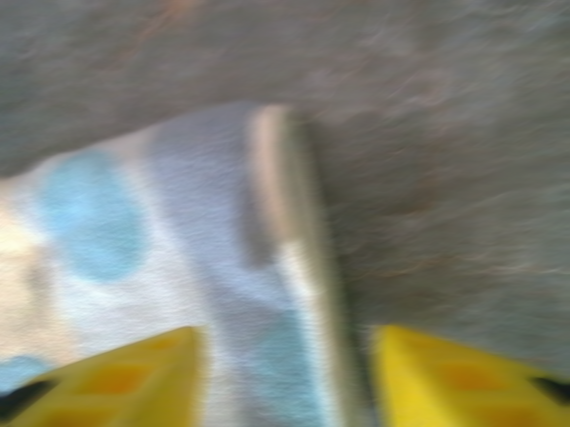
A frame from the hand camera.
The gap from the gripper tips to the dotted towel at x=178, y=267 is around 1.7 in.
